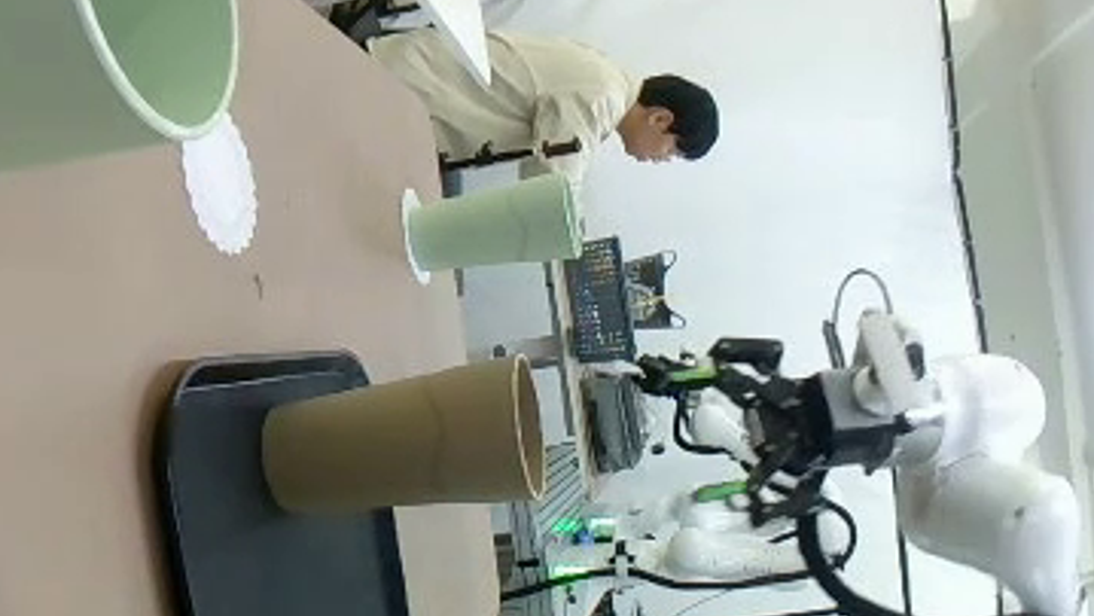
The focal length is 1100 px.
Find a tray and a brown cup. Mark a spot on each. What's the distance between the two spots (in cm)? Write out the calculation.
Tray: at (291, 602), depth ≈ 66.0 cm
Brown cup: at (452, 434), depth ≈ 60.2 cm
Gap in the image plane ≈ 14.2 cm
Depth gap = 66.0 - 60.2 = 5.8 cm
Straight-line distance = √(gap in the image plane² + depth gap²) = √(14.2² + 5.8²) = 15.3 cm
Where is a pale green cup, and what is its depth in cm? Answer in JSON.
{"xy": [38, 13], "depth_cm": 19.7}
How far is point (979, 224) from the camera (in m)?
3.926
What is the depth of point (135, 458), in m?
0.507
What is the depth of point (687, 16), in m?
3.408
